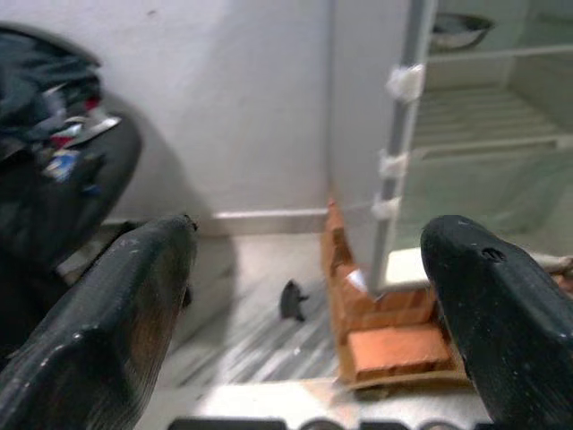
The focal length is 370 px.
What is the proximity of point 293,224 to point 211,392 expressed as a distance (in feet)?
1.782

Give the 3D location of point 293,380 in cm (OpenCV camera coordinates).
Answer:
(0.8, 37.8, 82.7)

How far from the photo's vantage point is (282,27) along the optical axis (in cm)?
84.0

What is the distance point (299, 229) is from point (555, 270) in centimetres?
67.8

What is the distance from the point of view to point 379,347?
808mm

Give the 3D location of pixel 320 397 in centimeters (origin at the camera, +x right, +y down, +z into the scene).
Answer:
(7.0, 40.1, 79.5)

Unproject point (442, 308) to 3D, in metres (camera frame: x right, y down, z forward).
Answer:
(0.039, 0.023, 0.091)

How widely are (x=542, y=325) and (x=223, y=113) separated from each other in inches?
37.67

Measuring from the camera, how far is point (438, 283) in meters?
0.091

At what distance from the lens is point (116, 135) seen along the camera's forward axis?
78.3 cm

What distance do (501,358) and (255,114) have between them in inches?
36.94

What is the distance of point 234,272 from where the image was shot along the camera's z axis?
1071 millimetres

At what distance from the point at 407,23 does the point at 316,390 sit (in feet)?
2.408

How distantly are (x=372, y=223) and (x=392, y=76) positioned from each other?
0.259 m

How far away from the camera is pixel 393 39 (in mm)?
450

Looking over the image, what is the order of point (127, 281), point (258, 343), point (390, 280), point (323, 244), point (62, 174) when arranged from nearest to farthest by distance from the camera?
point (127, 281)
point (62, 174)
point (390, 280)
point (258, 343)
point (323, 244)

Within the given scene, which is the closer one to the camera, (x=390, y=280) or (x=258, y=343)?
(x=390, y=280)

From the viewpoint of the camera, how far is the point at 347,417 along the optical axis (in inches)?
30.00

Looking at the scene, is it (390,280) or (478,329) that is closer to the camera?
(478,329)

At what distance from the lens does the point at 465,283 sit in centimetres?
7.8

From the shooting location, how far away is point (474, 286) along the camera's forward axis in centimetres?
7.5

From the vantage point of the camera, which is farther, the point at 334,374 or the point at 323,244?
the point at 323,244

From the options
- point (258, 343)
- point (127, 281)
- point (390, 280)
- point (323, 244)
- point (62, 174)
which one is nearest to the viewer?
point (127, 281)
